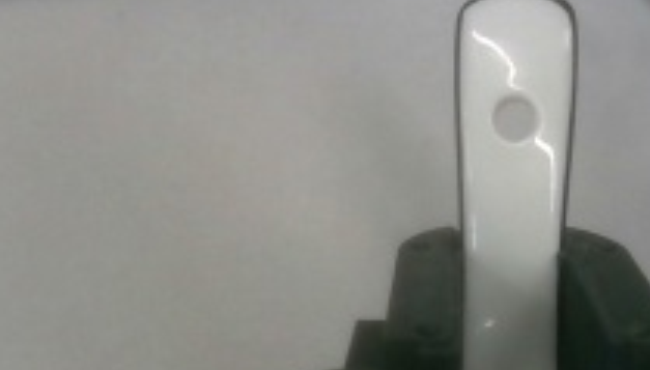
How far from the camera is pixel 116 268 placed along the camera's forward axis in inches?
6.95

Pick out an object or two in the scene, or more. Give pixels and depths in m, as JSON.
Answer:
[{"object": "white spoon", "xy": [511, 129], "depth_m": 0.079}]

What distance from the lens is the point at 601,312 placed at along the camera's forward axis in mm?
67

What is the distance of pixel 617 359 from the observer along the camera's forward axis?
0.062 metres

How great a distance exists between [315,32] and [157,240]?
0.216ft

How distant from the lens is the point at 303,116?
0.175m

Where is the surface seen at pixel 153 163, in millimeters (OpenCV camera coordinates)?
(-42, -5, 182)

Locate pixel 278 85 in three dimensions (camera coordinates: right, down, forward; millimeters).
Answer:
(-11, -25, 179)

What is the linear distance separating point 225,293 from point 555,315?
0.103 m

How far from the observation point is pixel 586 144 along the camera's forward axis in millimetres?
154

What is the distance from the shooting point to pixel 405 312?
0.240 ft

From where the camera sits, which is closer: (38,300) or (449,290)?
(449,290)

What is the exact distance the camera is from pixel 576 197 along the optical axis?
5.95 inches

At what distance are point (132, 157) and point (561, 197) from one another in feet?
0.428

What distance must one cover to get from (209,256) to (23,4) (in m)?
0.092

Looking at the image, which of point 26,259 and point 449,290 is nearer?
point 449,290

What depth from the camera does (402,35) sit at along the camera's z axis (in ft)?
0.571

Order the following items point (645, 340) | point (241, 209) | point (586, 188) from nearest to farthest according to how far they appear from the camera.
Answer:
point (645, 340) < point (586, 188) < point (241, 209)
